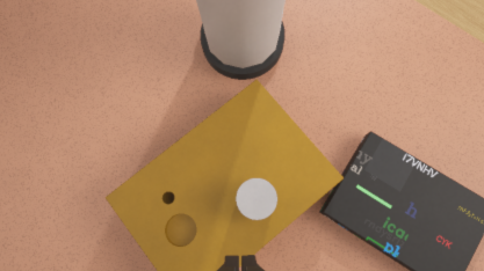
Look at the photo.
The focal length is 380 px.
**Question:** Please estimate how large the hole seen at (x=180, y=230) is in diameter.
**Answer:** 27 millimeters.

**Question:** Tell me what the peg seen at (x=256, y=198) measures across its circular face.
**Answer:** 31 millimeters.

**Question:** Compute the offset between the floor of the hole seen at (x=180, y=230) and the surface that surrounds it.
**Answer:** 8 millimeters.

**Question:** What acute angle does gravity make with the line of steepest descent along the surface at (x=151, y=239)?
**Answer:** 90°.

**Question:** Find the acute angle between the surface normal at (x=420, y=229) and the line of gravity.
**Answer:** 0°.

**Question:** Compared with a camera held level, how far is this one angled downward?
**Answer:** 78°.

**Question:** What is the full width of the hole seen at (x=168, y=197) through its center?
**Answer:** 11 millimeters.

